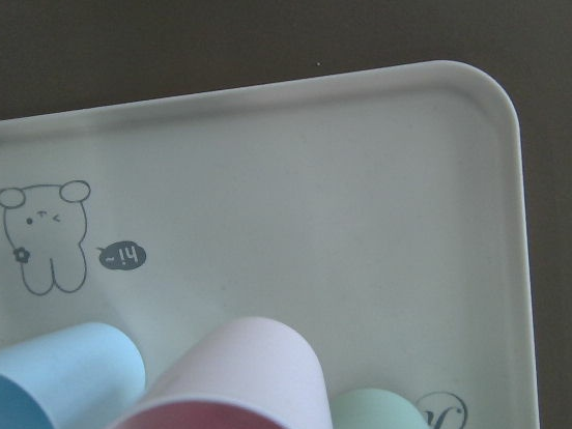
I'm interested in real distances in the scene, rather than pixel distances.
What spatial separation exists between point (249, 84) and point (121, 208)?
0.317ft

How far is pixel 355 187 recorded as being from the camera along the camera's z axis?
23.6cm

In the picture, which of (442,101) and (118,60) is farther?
(118,60)

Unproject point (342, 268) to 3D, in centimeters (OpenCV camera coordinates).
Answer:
(2.8, 2.7, 24.1)

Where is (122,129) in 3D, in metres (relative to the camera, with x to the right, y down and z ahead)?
(-0.087, -0.046, 0.257)

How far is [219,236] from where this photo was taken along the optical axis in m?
0.252

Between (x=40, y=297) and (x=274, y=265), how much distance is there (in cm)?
13.9

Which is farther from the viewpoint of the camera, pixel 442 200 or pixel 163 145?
pixel 163 145

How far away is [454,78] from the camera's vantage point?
0.713ft

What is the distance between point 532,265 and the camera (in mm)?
224

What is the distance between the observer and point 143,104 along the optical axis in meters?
0.249

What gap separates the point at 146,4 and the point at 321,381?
205mm

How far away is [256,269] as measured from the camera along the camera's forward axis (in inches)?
9.84

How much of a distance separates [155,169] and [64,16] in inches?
3.85

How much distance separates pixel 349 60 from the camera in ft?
0.759

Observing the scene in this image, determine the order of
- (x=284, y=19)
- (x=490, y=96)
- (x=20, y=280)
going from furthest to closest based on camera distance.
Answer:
1. (x=20, y=280)
2. (x=284, y=19)
3. (x=490, y=96)

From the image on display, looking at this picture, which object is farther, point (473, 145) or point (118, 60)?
point (118, 60)

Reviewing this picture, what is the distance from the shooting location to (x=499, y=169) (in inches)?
8.72

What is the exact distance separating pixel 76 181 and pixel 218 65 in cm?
10.2

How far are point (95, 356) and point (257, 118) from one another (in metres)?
0.141

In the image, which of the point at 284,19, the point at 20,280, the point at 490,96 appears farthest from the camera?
the point at 20,280

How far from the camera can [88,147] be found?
0.860ft

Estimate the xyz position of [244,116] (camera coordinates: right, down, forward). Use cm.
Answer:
(-2.1, -5.0, 24.3)
